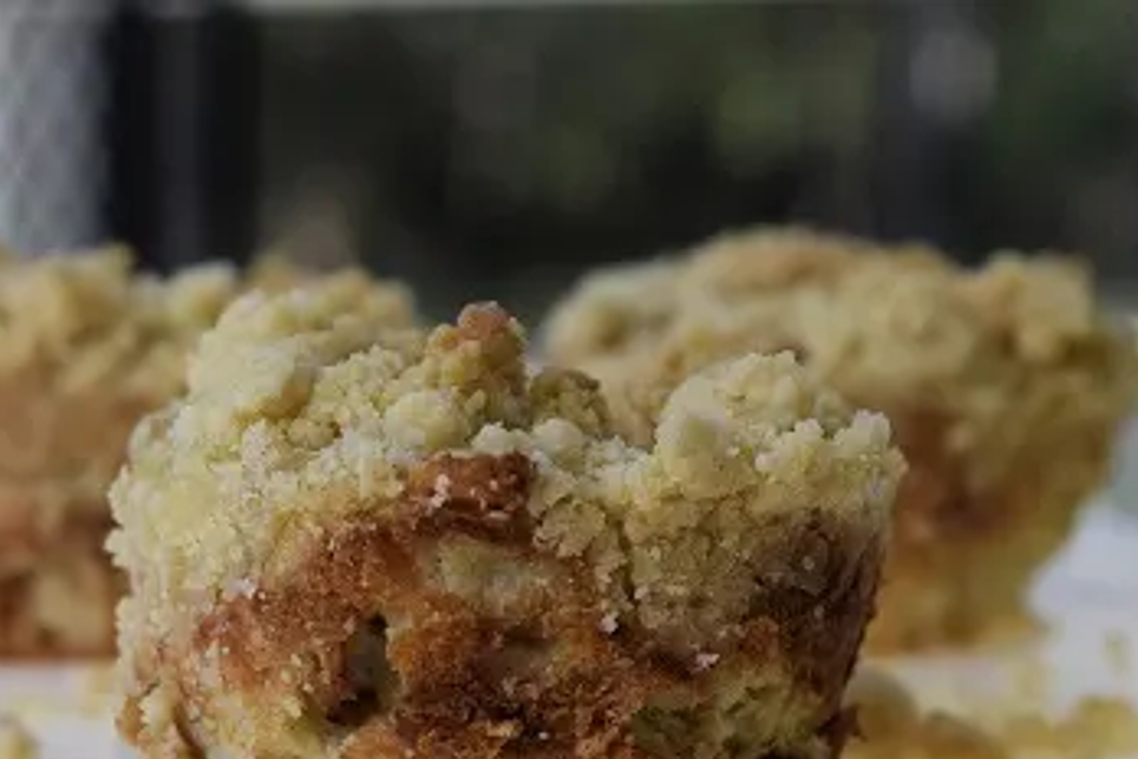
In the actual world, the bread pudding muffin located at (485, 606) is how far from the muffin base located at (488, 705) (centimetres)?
0.9
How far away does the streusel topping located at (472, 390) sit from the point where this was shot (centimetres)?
32.6
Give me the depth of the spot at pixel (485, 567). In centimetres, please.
32.0
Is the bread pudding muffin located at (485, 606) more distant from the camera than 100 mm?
yes
